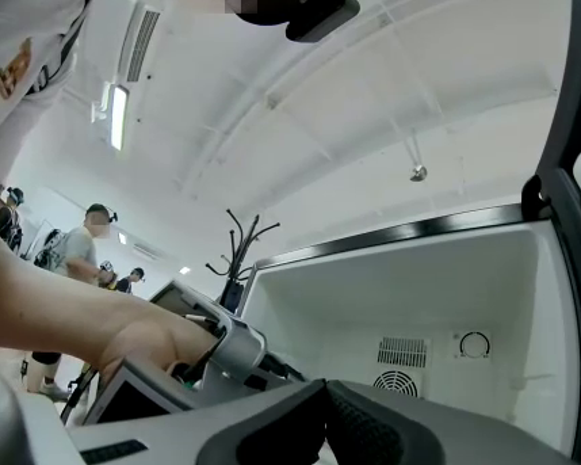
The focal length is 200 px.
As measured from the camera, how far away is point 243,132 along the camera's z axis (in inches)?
147.67

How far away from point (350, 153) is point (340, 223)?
1.715 meters

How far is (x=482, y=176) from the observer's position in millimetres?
2691

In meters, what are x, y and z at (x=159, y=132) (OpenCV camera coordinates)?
(-2.818, -2.207, 4.076)

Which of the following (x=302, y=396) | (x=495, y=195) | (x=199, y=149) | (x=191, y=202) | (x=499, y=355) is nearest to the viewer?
(x=302, y=396)

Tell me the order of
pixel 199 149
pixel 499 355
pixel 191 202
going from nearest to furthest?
pixel 499 355
pixel 199 149
pixel 191 202

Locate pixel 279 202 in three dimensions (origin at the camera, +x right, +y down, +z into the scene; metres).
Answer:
(-0.258, -0.703, 4.935)

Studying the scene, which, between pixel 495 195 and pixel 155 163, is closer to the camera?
pixel 495 195

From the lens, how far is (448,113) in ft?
7.749

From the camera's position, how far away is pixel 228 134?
12.506 ft

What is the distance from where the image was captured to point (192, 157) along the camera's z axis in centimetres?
447.3

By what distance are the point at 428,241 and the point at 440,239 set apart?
0.013 metres

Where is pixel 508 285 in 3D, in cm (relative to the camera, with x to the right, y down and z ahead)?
(25.3, 4.9, 15.4)

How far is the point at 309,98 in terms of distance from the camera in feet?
9.984

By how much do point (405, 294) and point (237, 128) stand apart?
4098 mm

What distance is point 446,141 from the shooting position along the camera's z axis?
266.2 cm

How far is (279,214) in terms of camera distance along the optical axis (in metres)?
5.250

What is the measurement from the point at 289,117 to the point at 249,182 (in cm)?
178.1

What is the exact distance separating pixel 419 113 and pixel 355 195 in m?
1.943

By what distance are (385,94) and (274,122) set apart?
6.014 feet

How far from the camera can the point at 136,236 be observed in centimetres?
602.2

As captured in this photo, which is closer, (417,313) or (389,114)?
(417,313)
